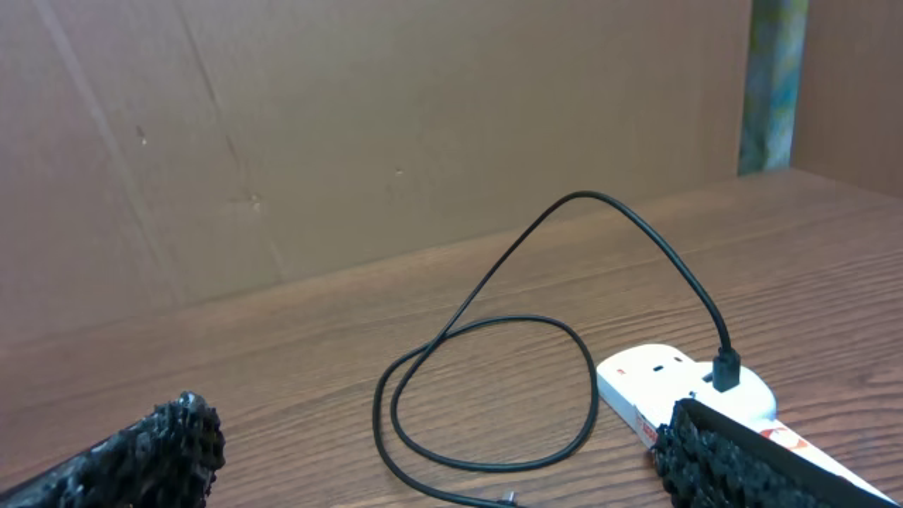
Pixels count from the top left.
1. How far is the white power strip located at (651,376) from where the fingertips are? (in centimeters) Format: JSON
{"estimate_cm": 26.2}
